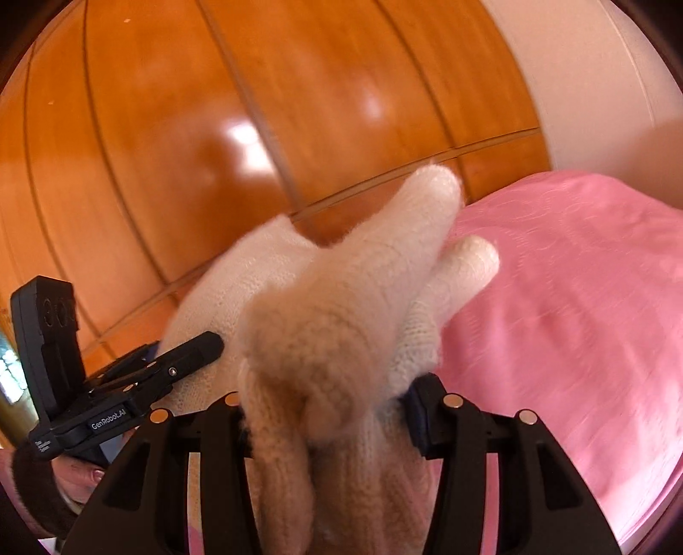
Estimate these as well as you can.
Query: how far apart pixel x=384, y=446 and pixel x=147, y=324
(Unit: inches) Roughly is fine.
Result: 31 in
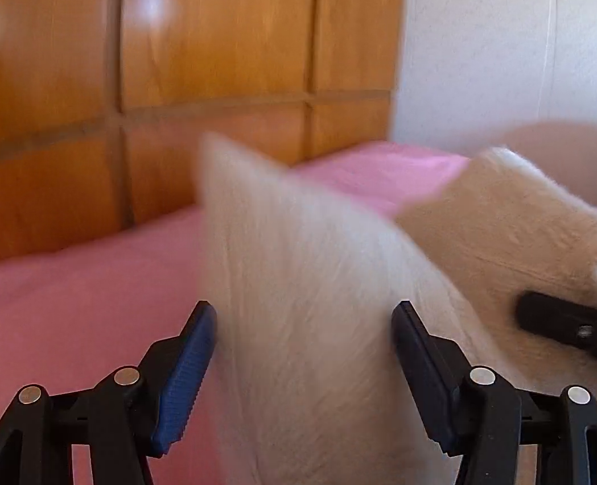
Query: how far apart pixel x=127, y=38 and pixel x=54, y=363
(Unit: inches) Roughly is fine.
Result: 15 in
